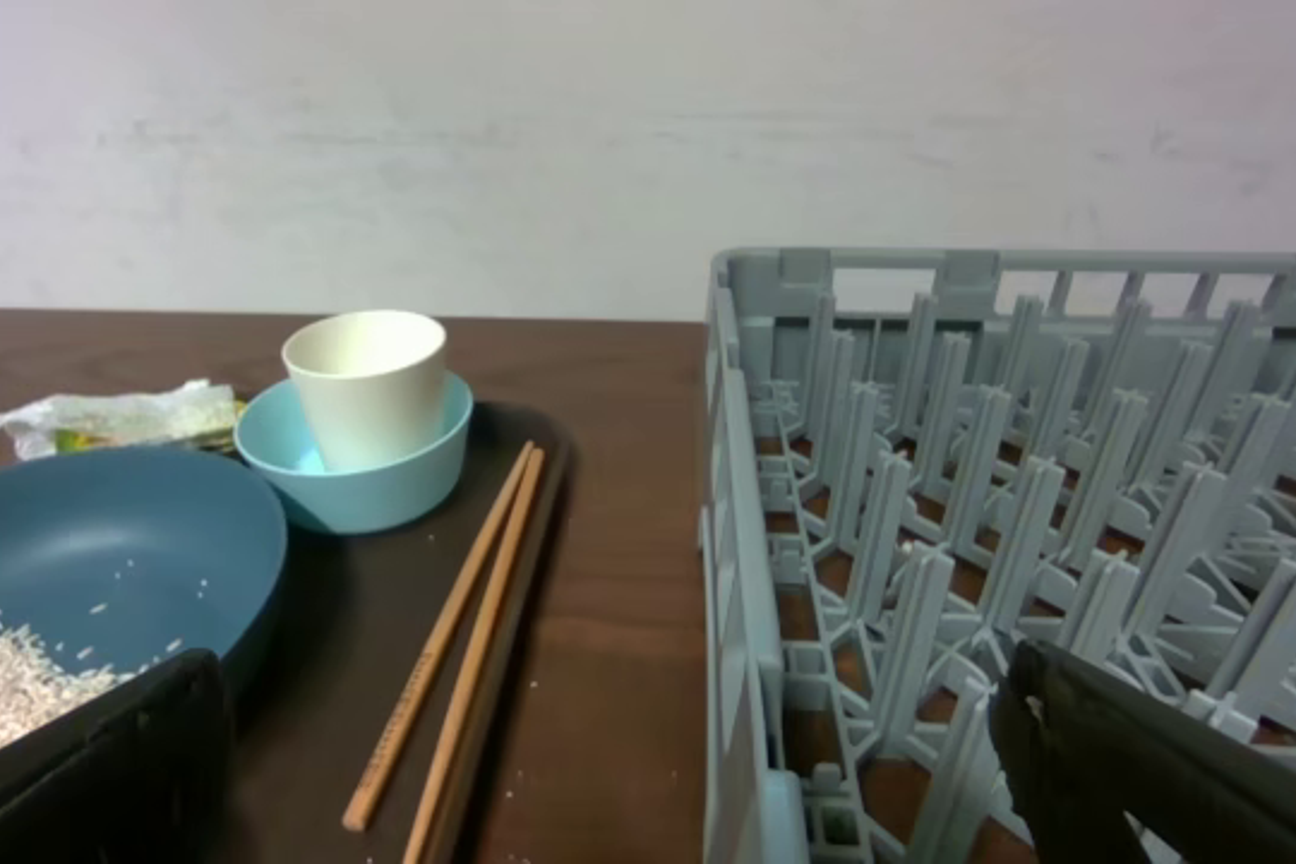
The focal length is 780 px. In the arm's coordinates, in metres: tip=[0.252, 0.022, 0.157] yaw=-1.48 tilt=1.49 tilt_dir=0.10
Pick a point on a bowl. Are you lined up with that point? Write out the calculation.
Bowl: at (337, 502)
Where the gripper would land if lowered vertically: below the picture
Gap right in the picture ≈ -0.131 m
Gap up in the picture ≈ 0.237 m
Picture right, in the arm's axes = (cos(yaw), sin(yaw)) = (cos(-1.48), sin(-1.48)) = (0.091, -0.996)
Picture up, in the arm's axes = (-sin(yaw), cos(yaw)) = (0.996, 0.091)
Move = gap right × picture right + gap up × picture up = -0.131 × (0.091, -0.996) + 0.237 × (0.996, 0.091) = (0.224, 0.152) m
Target = tip + move = (0.252, 0.022) + (0.224, 0.152) = (0.476, 0.174) m
Length of the move = √(0.224² + 0.152²) = 0.271 m
Lined up (within 0.02 m)? 0.271 ≥ 0.02, so no
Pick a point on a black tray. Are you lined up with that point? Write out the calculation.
Black tray: at (363, 586)
Where the gripper would land if lowered vertically: below the picture
Gap right in the picture ≈ -0.116 m
Gap up in the picture ≈ 0.207 m
Picture right, in the arm's axes = (cos(yaw), sin(yaw)) = (cos(-1.48), sin(-1.48)) = (0.091, -0.996)
Picture up, in the arm's axes = (-sin(yaw), cos(yaw)) = (0.996, 0.091)
Move = gap right × picture right + gap up × picture up = -0.116 × (0.091, -0.996) + 0.207 × (0.996, 0.091) = (0.196, 0.134) m
Target = tip + move = (0.252, 0.022) + (0.196, 0.134) = (0.448, 0.156) m
Length of the move = √(0.196² + 0.134²) = 0.237 m
Lined up (within 0.02 m)? 0.237 ≥ 0.02, so no
